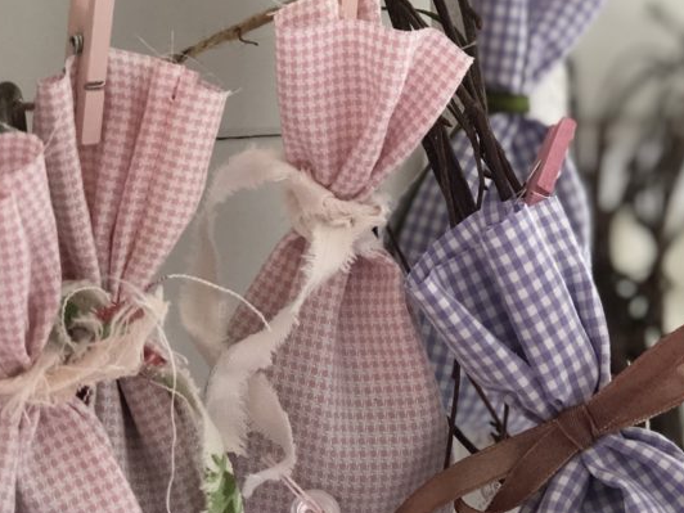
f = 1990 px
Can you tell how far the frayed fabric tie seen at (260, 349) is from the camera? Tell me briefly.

Looks like 18.6 inches.

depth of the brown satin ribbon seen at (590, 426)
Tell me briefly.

Somewhere near 18.6 inches.

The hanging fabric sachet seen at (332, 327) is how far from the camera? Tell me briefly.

Estimated at 19.2 inches.

